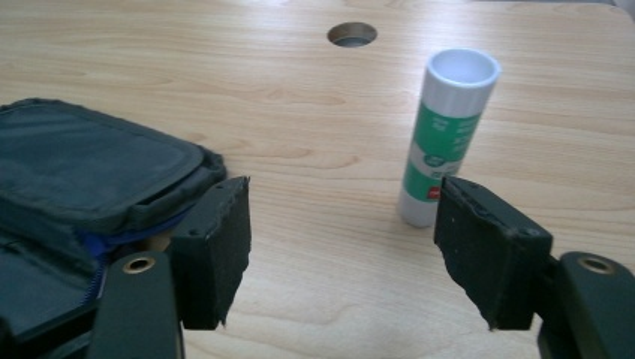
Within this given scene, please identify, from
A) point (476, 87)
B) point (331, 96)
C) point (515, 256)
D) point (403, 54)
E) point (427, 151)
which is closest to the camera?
point (515, 256)

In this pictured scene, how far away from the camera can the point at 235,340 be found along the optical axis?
0.516ft

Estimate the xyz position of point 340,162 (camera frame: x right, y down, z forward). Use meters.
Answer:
(0.016, -0.011, 0.221)

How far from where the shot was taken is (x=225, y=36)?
34.0 cm

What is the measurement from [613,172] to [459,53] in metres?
0.152

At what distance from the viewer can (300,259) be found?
180 mm

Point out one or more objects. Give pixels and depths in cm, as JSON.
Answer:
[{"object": "case", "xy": [89, 172], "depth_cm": 18.2}, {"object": "glue stick", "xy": [448, 135], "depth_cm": 13.1}]

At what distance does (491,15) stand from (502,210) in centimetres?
32.5

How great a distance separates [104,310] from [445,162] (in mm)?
130

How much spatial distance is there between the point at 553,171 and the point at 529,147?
2.2 cm

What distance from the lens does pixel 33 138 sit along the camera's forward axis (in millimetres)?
215

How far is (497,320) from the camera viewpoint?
7.2cm

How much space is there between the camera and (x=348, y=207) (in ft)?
0.651

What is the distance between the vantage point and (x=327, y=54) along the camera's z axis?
30.3cm

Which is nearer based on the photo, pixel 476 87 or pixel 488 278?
pixel 488 278

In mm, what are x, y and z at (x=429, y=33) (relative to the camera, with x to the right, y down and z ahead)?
(108, -140, 311)

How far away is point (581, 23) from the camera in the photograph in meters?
0.301

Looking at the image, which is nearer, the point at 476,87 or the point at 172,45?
the point at 476,87
